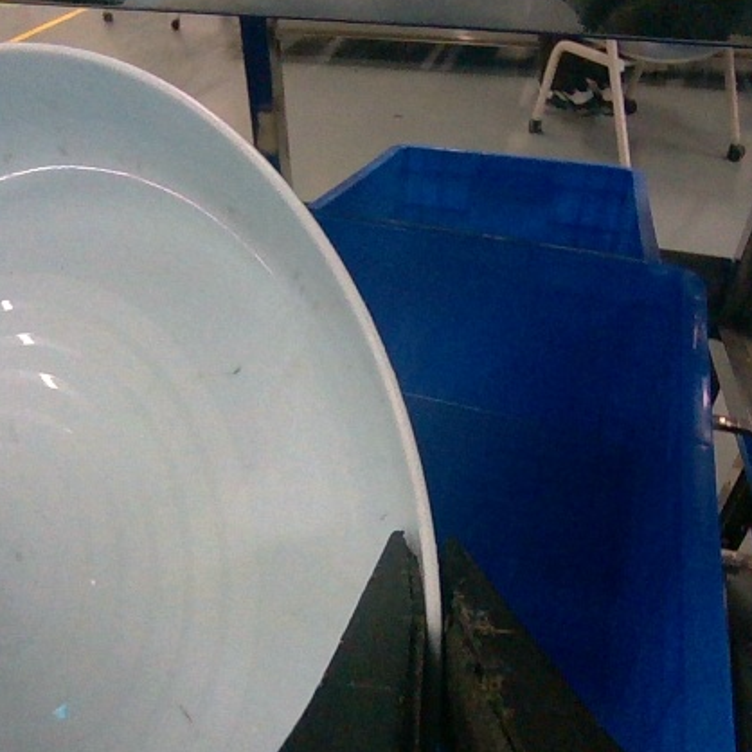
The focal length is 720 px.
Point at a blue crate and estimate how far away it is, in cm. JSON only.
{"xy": [589, 207], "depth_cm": 96.5}
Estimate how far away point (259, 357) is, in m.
0.114
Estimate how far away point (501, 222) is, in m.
0.987
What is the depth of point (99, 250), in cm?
12.9
